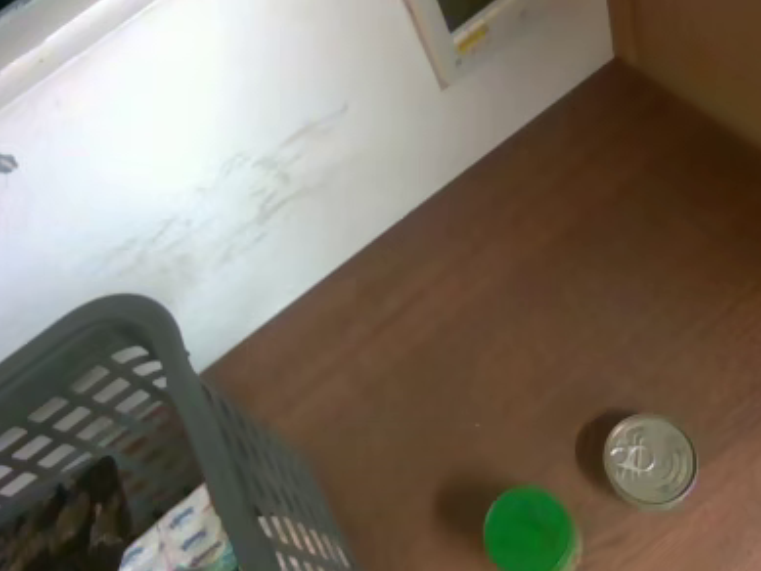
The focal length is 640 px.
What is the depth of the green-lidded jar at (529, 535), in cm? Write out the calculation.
Physical span: about 7.2 cm
Opposite edges: (484, 535), (580, 535)
Span in the image = 580 - 484 = 96 px
Distance = focal length * physical span / span in the image = 640 * 7.2 / 96 = 48.0 cm
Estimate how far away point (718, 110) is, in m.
0.70
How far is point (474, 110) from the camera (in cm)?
71.7
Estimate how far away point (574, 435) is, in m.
0.58
